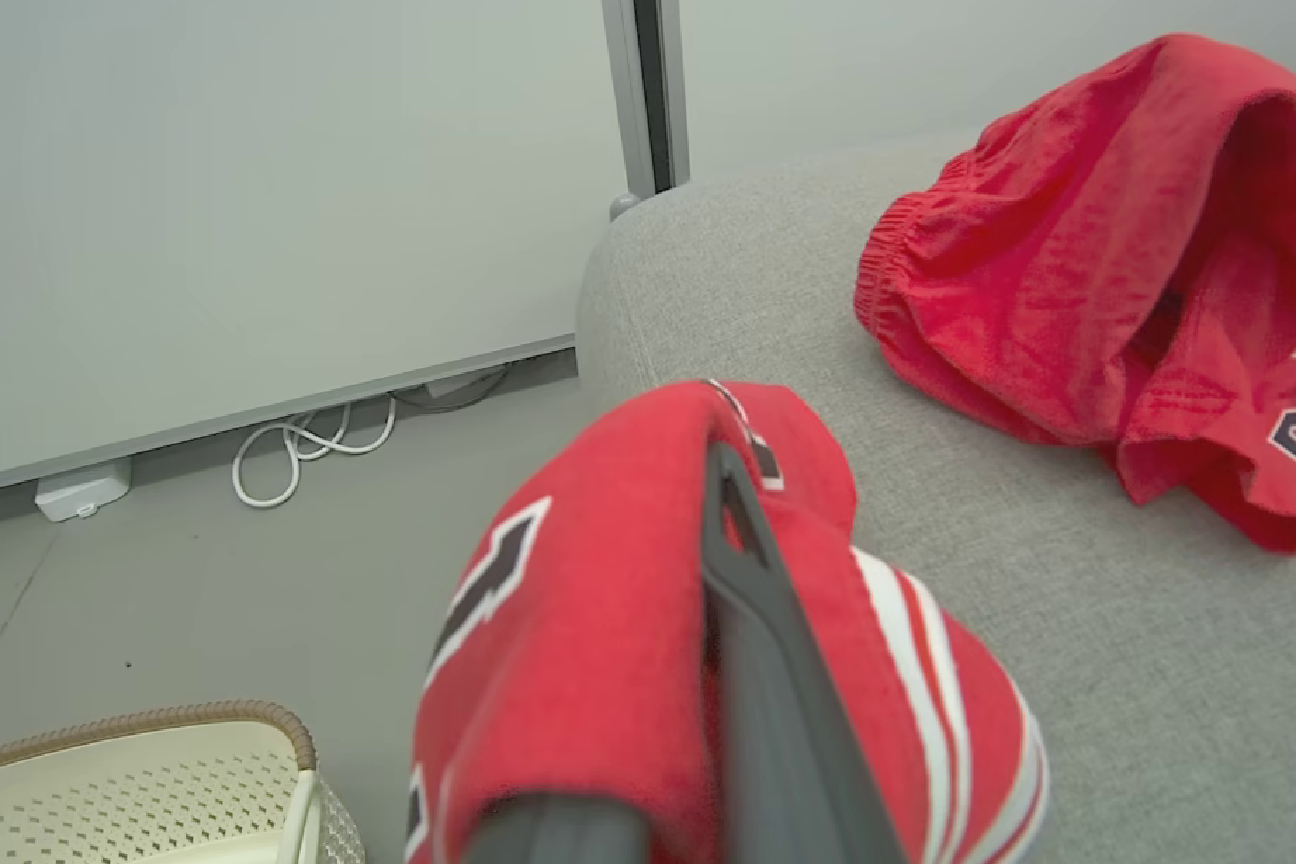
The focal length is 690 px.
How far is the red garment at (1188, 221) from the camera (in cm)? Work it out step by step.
True span ≈ 11.2 cm
Opposite edges: (1073, 444), (1271, 62)
Span in the image = √((1271 − 1073)² + (444 − 62)²) = 430 px
Depth = focal length × true span ÷ span in the image = 690 × 11.2 ÷ 430 = 18.0 cm
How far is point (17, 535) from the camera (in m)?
0.781
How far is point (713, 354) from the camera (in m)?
0.330
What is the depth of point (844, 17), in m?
0.710
